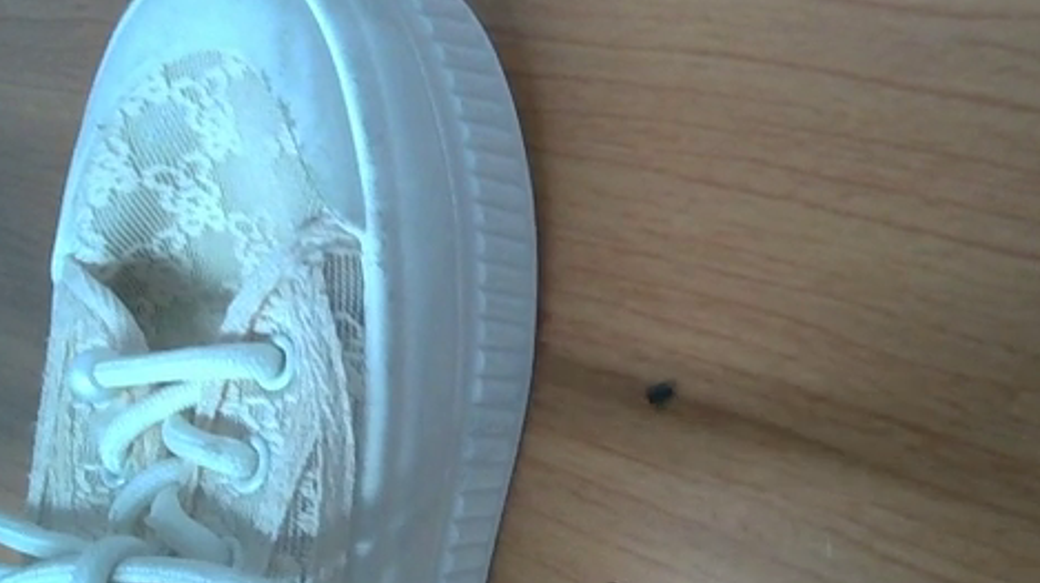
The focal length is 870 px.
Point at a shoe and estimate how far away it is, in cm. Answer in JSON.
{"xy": [289, 366], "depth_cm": 13.4}
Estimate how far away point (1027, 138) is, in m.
0.13
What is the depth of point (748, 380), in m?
0.15
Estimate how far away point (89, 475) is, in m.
0.15
